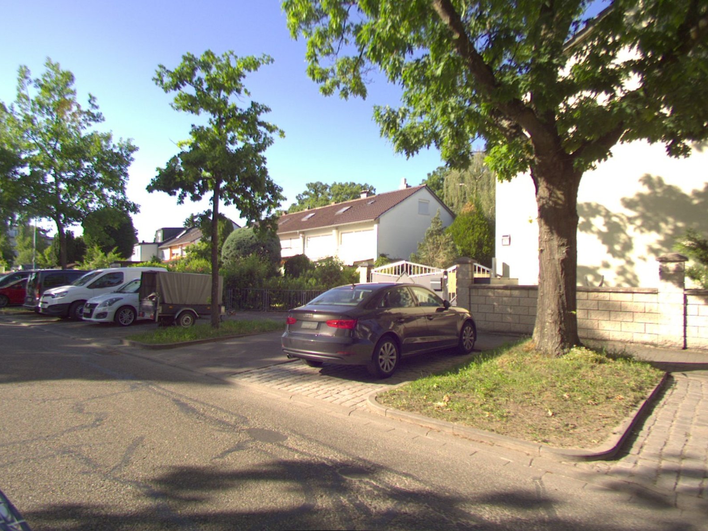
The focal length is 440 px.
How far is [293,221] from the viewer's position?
4405 centimetres

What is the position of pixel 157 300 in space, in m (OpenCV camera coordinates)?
(-5.41, 0.93, 11.88)

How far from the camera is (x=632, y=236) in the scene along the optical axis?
38.0 ft

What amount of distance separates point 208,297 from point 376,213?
21.5 meters

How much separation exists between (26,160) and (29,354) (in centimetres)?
1255

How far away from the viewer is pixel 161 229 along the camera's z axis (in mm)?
65467

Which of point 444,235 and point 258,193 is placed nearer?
point 258,193

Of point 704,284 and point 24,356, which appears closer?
point 24,356

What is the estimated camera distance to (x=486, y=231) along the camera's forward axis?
30183mm

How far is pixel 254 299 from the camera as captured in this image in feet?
60.4

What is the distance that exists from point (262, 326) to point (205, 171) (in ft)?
13.9

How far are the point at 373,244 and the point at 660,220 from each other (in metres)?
21.2

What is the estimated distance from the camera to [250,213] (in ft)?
42.2

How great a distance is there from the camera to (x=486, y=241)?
2976cm

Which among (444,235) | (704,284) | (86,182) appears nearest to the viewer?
(704,284)

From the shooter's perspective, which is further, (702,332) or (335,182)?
(335,182)

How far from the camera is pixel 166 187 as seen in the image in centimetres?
1124

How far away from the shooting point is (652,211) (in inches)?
447

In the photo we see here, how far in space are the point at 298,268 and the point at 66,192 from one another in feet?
48.8

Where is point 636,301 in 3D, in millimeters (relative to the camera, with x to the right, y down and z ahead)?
(5649, 702, 9181)

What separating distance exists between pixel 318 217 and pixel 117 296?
2738 cm

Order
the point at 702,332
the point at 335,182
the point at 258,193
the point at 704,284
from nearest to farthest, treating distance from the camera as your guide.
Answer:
1. the point at 702,332
2. the point at 704,284
3. the point at 258,193
4. the point at 335,182

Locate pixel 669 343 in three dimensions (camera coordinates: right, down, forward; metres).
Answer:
(6.01, 1.45, 8.78)
